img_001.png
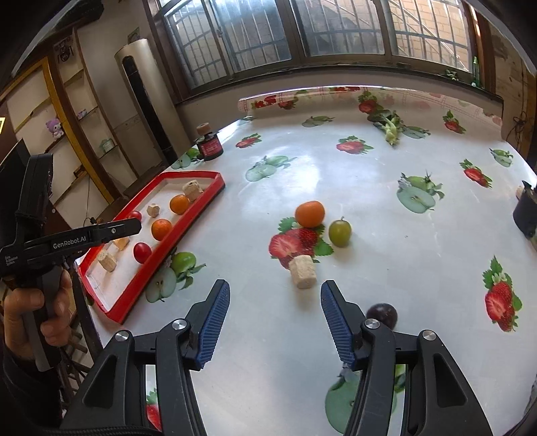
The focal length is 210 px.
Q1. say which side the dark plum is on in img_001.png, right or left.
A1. right

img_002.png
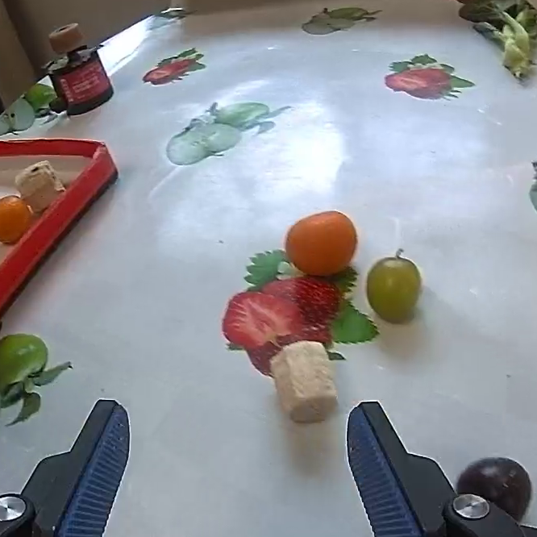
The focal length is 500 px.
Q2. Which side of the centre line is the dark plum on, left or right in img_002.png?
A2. right

